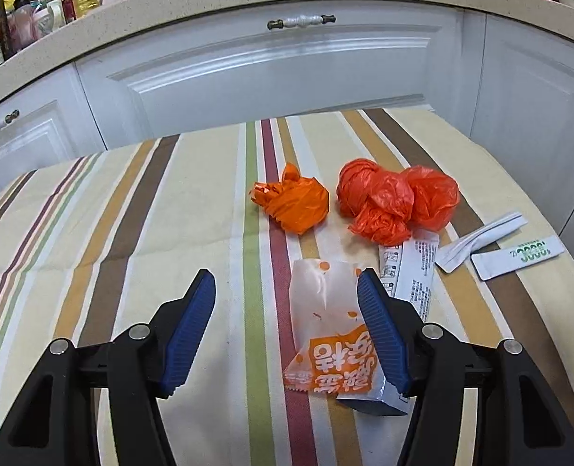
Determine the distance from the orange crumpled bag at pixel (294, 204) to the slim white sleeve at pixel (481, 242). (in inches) 6 inches
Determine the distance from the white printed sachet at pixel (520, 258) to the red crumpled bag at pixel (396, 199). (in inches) 4 inches
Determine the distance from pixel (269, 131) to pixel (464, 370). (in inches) 13 inches
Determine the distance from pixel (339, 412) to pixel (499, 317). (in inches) 4 inches
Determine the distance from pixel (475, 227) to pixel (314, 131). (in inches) 8 inches
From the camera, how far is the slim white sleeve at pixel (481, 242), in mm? 178 millimetres
